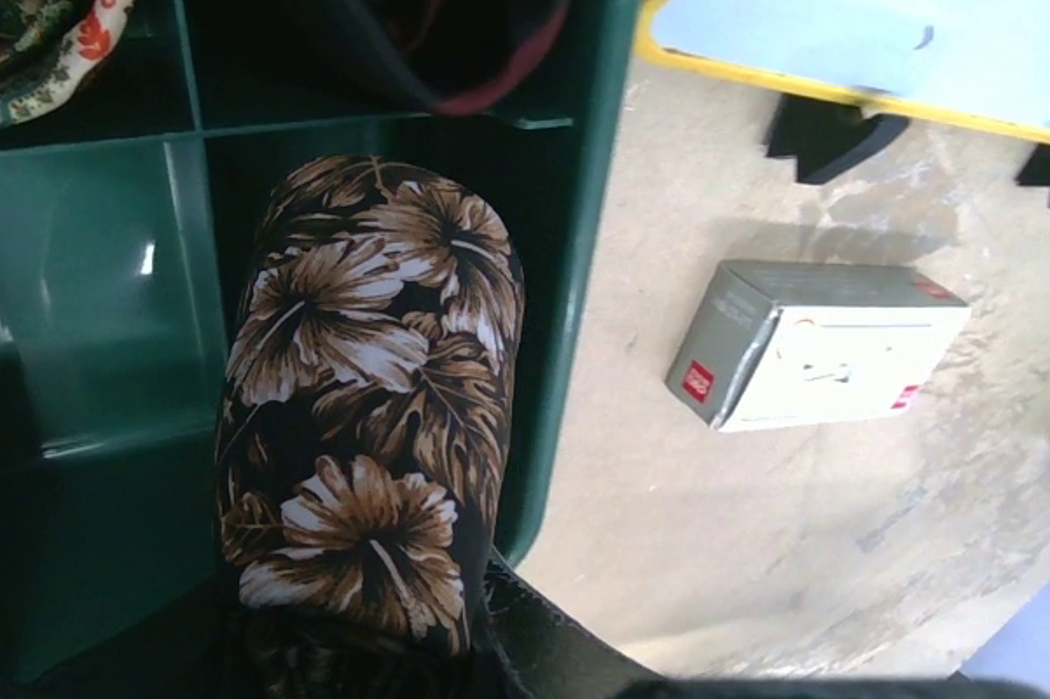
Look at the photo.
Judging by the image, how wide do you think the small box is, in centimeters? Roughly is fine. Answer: roughly 6 centimeters
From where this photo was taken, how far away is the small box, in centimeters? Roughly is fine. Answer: roughly 26 centimeters
